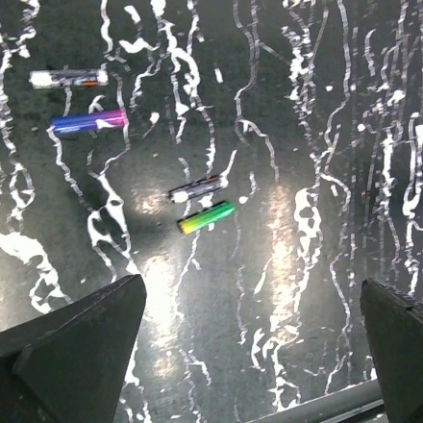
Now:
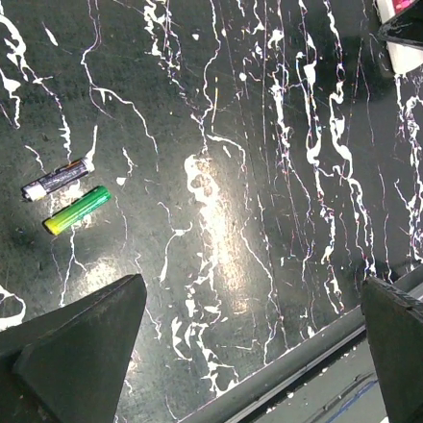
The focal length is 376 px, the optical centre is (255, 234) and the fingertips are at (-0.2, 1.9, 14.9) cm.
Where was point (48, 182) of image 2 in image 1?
[190, 190]
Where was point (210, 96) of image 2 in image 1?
[330, 140]
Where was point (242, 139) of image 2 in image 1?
[349, 182]
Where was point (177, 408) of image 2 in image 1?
[242, 411]
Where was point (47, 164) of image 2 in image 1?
[191, 176]
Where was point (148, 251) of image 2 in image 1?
[251, 264]
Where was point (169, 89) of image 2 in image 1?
[298, 130]
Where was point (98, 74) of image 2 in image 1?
[246, 109]
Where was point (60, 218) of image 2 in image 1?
[190, 222]
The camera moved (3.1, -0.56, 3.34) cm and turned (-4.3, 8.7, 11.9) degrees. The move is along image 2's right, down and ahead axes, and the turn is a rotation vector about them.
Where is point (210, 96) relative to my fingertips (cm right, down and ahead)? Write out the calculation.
Same point in image 1: (330, 140)
Lens distortion: small
Without the rotation = (330, 140) rotated by (4.3, -8.7, -11.9) degrees = (249, 103)
Disparity in x = 249 - 210 = 39 px
Pixels from centre = 249 - 255 = -6 px
Depth = (focal length · move right - pixels from centre · move ahead) / disparity = (376 · 3.1 - (-6) · 3.34) / 39 = (1165.6 - (-20.04)) / 39 = 1185.64 / 39 = 30.4 cm
Right of the camera = (x - centre x) · depth / focal length = (210 - 255) · 30.4 / 376 = -3.6 cm
Down from the camera = (y - centre y) · depth / focal length = (96 - 234) · 30.4 / 376 = -11.2 cm
From the fingertips = (right, down, depth) - fingertips = (-3.6, -11.2, 30.4) - (-0.2, 1.9, 14.9) = (-3.4, -13.1, 15.5) cm
Between the fingers? no
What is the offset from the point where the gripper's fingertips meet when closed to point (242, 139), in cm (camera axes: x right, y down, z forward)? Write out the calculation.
Same point in image 1: (349, 182)
Lens distortion: small
Without the rotation = (349, 182) rotated by (4.3, -8.7, -11.9) degrees = (276, 142)
Disparity in x = 276 - 242 = 34 px
Pixels from centre = 276 - 255 = 21 px
Depth = (focal length · move right - pixels from centre · move ahead) / disparity = (376 · 3.1 - 21 · 3.34) / 34 = (1165.6 - 70.14) / 34 = 1095.46 / 34 = 32.2 cm
Right of the camera = (x - centre x) · depth / focal length = (242 - 255) · 32.2 / 376 = -1.1 cm
Down from the camera = (y - centre y) · depth / focal length = (139 - 234) · 32.2 / 376 = -8.1 cm
From the fingertips = (right, down, depth) - fingertips = (-1.1, -8.1, 32.2) - (-0.2, 1.9, 14.9) = (-0.9, -10.0, 17.3) cm
Between the fingers? no
